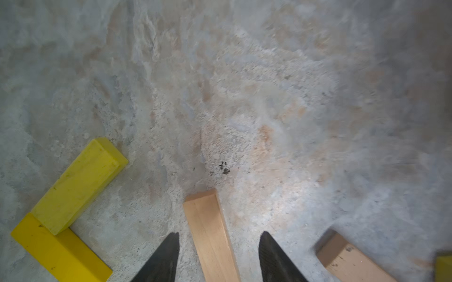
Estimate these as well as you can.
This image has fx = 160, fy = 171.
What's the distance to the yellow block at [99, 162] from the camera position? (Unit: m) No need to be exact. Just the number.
0.12
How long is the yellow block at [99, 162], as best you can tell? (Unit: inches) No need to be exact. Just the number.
3
